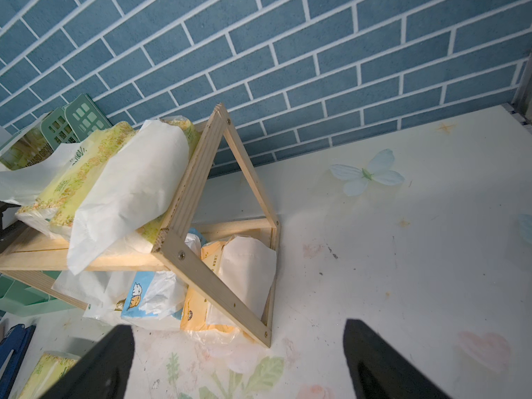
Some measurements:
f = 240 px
fingers-to-white tissue sheet at column 129, row 196 vertical offset, tool frame	Up: 1.5 cm
sideways move to the white tissue sheet at column 129, row 196	Left: 7.2 cm
tool tip to the white tissue sheet at column 129, row 196 along axis	8.2 cm
